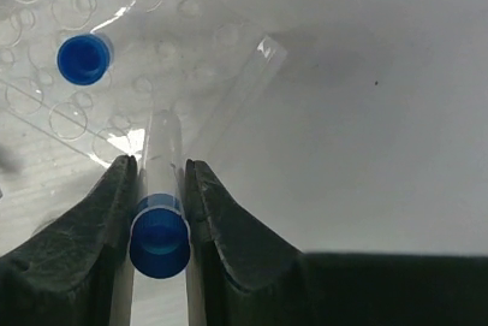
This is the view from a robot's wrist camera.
### To reach the blue cap located at (83,53) from the image centre, should the gripper move towards or away from the image's left edge?
towards

### If the arm swaps the places of the blue cap located at (83,53) and the blue-capped tube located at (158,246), which way does the blue-capped tube travel in the image, left or right?
left

### Working up from the photo's lower edge, would the blue-capped tube be met sooner than the blue cap located at (83,53)?
yes

### Would a gripper entering from the left border of the photo reach the blue-capped tube sooner than one entering from the right border?
yes

